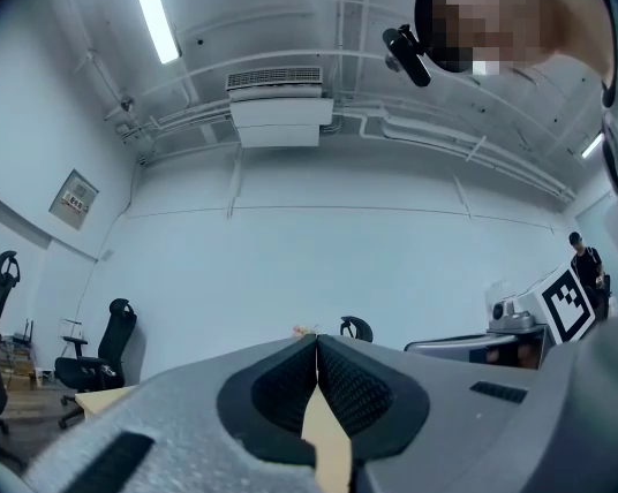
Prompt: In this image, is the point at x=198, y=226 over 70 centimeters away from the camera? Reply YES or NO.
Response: YES.

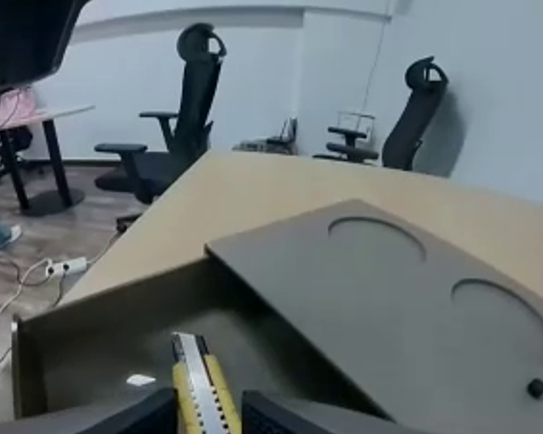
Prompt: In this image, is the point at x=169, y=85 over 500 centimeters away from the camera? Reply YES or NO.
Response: NO.

